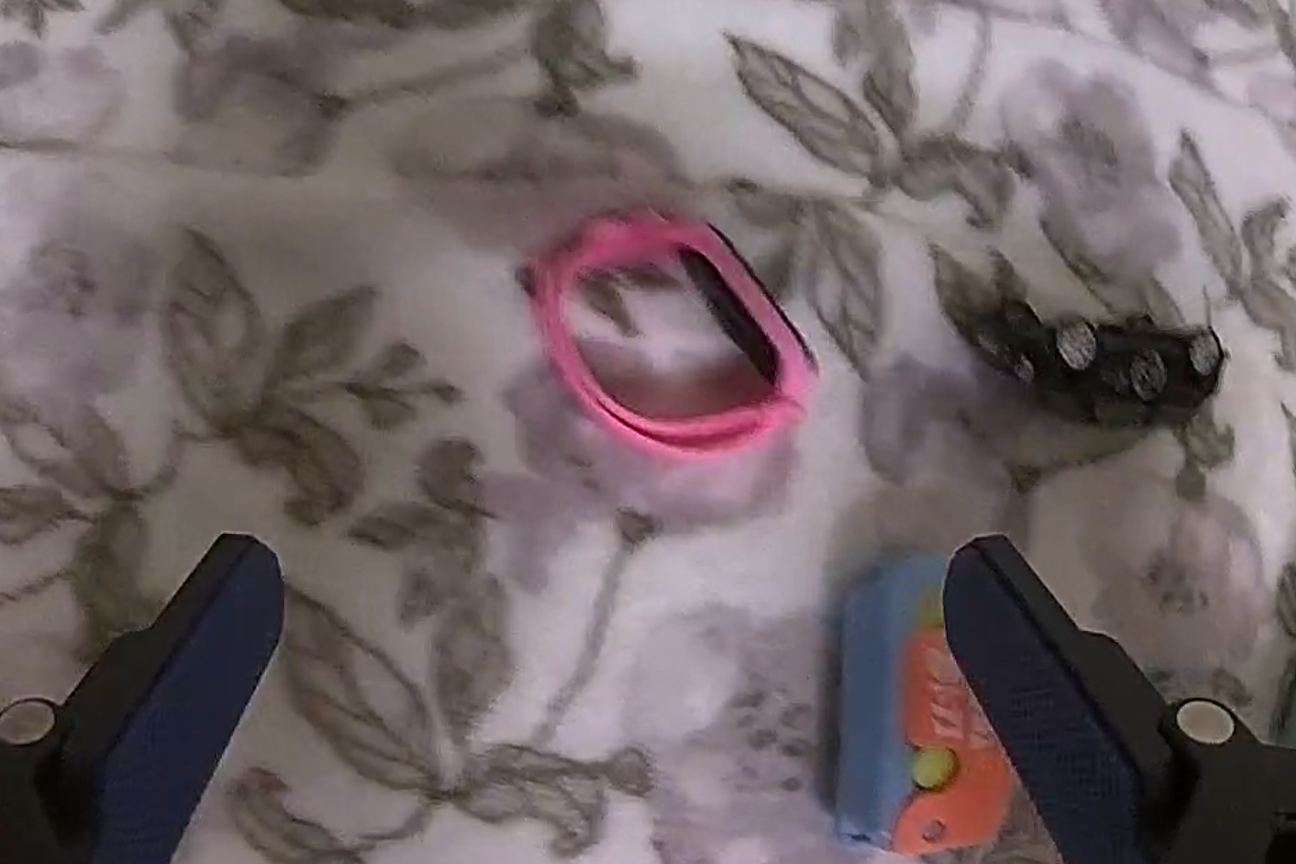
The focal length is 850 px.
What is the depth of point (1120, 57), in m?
0.24
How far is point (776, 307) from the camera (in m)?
0.20
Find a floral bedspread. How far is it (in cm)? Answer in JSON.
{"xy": [68, 172], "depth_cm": 20.1}
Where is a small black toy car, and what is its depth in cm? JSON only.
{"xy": [1108, 372], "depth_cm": 18.1}
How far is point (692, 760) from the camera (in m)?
0.17
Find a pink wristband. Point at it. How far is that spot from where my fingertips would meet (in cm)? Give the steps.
Where the fingertips would meet: at (606, 529), depth ~ 13.1 cm
Pink wristband: at (629, 240), depth ~ 20.0 cm
Ahead = object depth - fingertip depth = 20.0 - 13.1 = 6.9 cm
Right of the fingertips ~ 0.5 cm
Down from the fingertips ~ -5.0 cm
Straight-line distance = sqrt(ahead**2 + right**2 + down**2) = sqrt(6.9**2 + 0.5**2 + (-5.0)**2) = 8.5 cm
